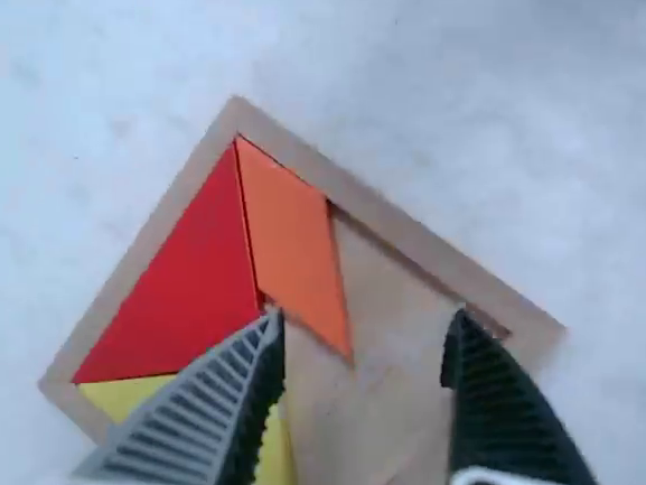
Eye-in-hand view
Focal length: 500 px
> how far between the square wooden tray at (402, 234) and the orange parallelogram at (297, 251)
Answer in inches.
Roughly 1.3 inches
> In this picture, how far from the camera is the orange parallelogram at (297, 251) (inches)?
Roughly 6.0 inches
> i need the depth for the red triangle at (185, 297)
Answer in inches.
Roughly 6.2 inches
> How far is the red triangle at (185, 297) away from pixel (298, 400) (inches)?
Roughly 1.9 inches
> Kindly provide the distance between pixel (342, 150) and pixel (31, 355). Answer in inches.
Roughly 5.1 inches
